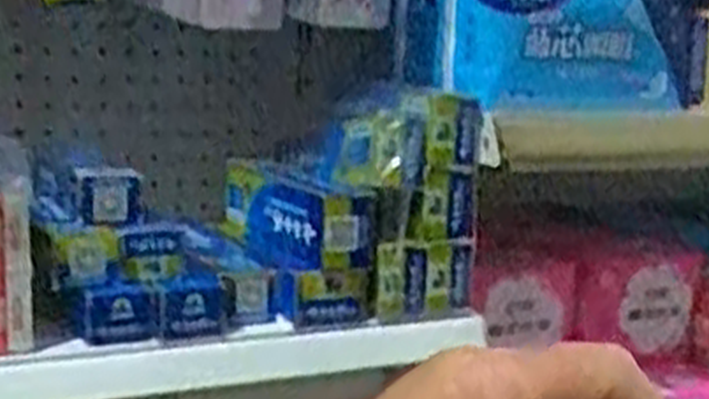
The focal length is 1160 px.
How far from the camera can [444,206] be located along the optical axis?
83.6cm

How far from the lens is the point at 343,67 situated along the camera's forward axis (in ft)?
3.146

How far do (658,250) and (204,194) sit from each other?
44.9 centimetres

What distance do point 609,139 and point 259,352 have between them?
33.3cm

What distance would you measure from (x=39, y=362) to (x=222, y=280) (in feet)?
0.439

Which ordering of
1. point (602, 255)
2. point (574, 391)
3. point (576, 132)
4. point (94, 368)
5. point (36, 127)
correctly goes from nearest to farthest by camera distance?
1. point (574, 391)
2. point (94, 368)
3. point (576, 132)
4. point (602, 255)
5. point (36, 127)

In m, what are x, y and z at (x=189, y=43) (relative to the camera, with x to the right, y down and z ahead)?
(-0.148, -0.140, 1.039)

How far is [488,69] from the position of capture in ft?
2.857

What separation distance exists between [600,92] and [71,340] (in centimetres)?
44.2

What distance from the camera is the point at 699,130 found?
3.163 ft

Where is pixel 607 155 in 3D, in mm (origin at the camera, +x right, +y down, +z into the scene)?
(205, -35, 928)

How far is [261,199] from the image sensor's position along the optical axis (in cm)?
92.2

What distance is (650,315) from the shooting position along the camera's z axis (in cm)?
104.3

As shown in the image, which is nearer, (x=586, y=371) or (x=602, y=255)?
(x=586, y=371)

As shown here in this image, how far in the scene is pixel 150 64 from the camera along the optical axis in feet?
3.460

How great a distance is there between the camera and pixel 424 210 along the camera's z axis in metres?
0.831

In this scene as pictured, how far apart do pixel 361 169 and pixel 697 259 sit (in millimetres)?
394

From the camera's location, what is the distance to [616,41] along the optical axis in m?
0.905

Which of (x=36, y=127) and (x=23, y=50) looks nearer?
(x=23, y=50)

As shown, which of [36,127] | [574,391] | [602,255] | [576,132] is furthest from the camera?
[36,127]

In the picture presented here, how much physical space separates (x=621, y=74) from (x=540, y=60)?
79mm

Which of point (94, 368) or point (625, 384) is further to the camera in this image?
point (94, 368)

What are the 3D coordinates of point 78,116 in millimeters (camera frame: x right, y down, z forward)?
(-259, -78, 1095)
